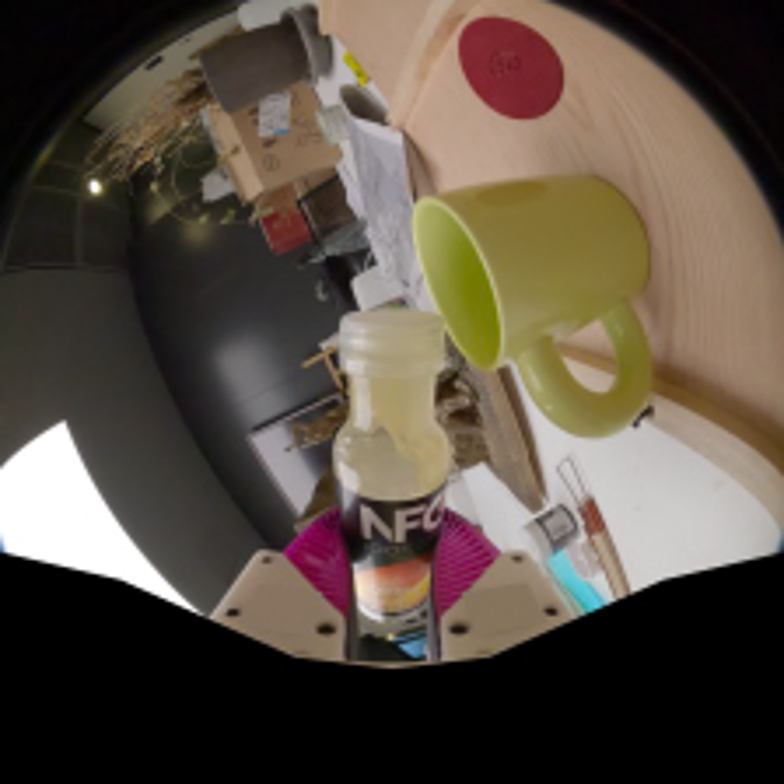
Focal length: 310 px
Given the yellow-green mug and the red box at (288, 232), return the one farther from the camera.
The red box.
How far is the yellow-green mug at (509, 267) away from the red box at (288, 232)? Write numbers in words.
Two hundred two centimetres.
